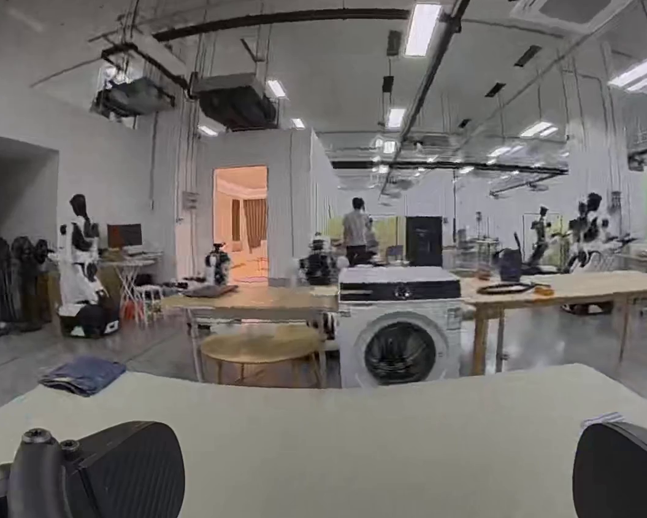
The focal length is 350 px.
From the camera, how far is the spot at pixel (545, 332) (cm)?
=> I'd estimate 337.6 cm.
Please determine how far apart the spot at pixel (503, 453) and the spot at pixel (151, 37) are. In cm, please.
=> Straight line: 491.1 cm.
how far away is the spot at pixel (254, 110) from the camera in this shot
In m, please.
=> That's 5.760 m.
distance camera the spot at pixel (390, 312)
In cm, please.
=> It's roughly 160.4 cm from the lens.
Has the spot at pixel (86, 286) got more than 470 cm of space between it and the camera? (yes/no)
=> No
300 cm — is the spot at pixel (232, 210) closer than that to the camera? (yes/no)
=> No
